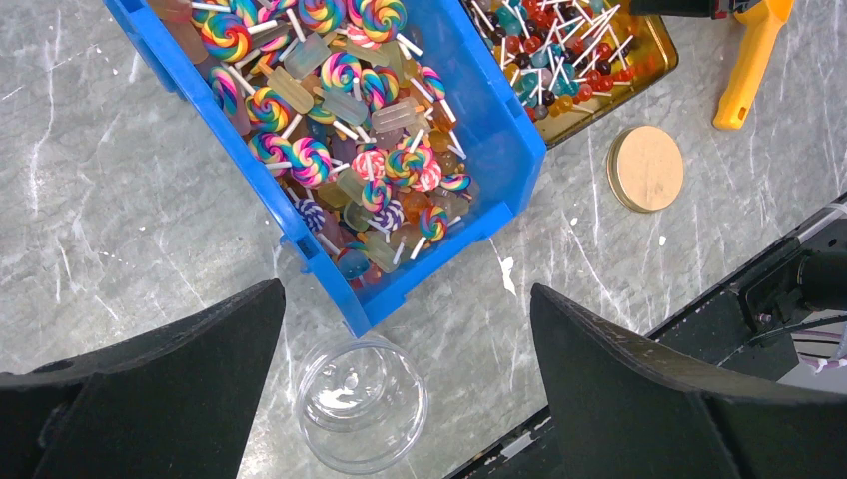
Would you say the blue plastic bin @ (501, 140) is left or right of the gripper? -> Looks like right.
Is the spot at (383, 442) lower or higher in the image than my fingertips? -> In the image, the spot at (383, 442) appears lower than the fingertips.
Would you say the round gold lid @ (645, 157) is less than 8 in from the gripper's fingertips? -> No.
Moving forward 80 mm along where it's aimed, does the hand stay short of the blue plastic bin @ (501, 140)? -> Yes.
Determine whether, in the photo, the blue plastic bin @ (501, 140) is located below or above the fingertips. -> In the photo, the blue plastic bin @ (501, 140) is above the fingertips.
